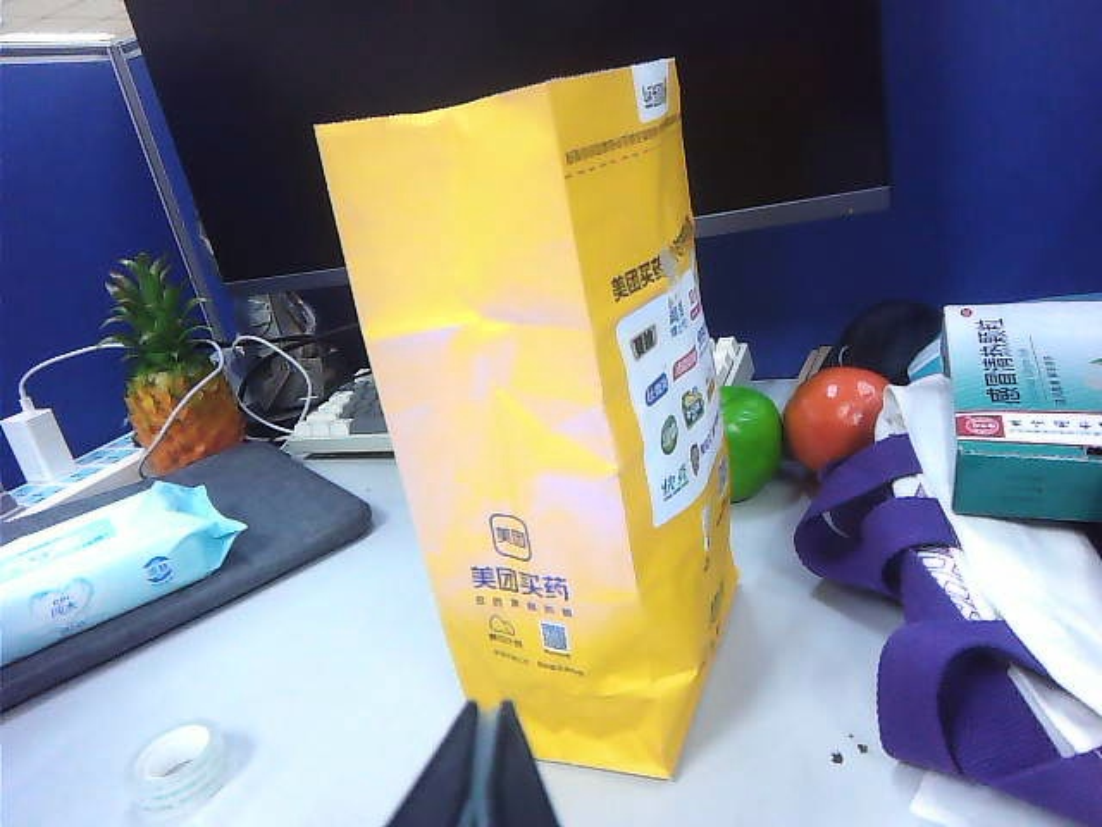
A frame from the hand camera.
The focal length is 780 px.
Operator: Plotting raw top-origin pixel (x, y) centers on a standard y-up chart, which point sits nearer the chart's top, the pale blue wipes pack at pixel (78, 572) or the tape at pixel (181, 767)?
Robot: The tape.
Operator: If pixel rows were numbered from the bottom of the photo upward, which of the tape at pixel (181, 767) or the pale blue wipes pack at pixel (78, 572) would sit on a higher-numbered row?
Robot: The pale blue wipes pack.
